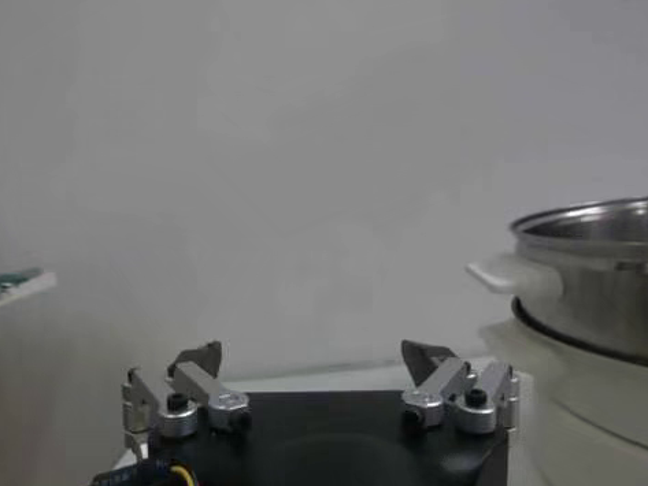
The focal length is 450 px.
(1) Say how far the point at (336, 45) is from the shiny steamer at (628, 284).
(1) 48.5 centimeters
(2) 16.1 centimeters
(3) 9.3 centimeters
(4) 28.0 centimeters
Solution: (1) 48.5 centimeters
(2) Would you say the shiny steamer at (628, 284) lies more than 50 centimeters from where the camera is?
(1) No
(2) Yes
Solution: (1) No
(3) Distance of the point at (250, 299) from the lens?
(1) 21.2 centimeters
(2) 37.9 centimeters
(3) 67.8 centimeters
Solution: (3) 67.8 centimeters
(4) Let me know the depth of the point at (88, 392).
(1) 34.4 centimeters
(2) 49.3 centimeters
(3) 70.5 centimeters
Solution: (3) 70.5 centimeters
